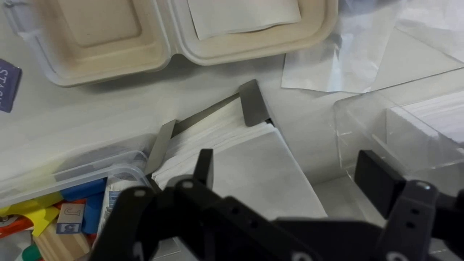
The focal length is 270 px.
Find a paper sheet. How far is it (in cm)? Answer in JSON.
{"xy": [223, 16], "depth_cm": 28.4}
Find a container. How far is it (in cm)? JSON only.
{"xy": [100, 40], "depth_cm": 29.5}
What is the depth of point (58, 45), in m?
0.288
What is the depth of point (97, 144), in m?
0.359
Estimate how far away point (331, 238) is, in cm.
8.7
